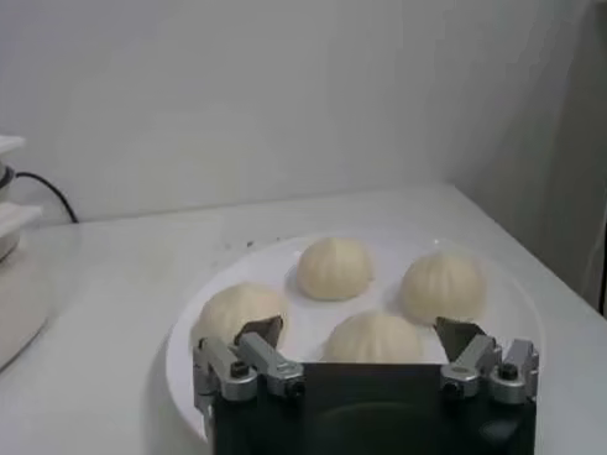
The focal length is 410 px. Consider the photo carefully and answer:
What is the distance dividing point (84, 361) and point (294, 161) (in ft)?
1.303

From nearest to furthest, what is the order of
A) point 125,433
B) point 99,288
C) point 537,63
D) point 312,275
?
point 125,433 < point 312,275 < point 99,288 < point 537,63

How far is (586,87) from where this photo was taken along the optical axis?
0.641m

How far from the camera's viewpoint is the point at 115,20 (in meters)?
0.569

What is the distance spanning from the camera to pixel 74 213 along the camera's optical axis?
67.2 centimetres

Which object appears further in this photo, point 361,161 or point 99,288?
point 361,161

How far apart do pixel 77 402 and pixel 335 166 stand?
46.6cm

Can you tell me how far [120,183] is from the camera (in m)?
0.658

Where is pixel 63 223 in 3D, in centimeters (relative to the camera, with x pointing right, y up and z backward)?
(-37.9, 0.7, -67.7)

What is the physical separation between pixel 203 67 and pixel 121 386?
43.3cm

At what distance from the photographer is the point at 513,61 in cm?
61.8

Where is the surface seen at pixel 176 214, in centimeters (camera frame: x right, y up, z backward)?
(-20.9, 2.2, -69.2)

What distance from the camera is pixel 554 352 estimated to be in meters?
0.339

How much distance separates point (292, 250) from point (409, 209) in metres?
0.253

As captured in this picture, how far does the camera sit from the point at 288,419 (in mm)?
136

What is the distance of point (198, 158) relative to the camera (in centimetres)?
64.8

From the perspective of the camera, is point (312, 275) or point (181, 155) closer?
point (312, 275)

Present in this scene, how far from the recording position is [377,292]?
45.3 centimetres

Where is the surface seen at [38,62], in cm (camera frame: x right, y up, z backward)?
(-36.1, 22.6, -58.8)

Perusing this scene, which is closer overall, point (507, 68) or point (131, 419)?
point (131, 419)

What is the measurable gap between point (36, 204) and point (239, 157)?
1.051 feet

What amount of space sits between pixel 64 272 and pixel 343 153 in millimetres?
433

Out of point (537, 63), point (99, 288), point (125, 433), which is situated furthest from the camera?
point (537, 63)
